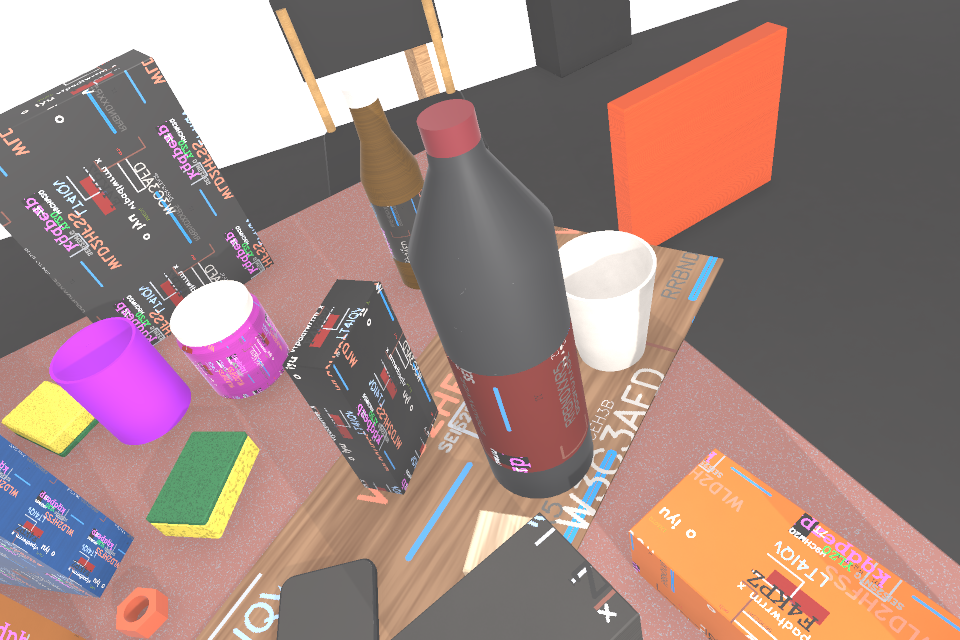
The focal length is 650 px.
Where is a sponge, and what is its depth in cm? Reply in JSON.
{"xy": [204, 484], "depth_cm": 56.1}
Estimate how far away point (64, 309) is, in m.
2.454
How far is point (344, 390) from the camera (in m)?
0.447
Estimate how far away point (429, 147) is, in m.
0.329
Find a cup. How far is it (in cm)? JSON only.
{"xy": [606, 276], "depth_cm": 58.9}
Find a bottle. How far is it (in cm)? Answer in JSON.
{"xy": [385, 172], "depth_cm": 62.4}
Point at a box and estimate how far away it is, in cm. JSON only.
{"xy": [121, 196], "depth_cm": 67.0}
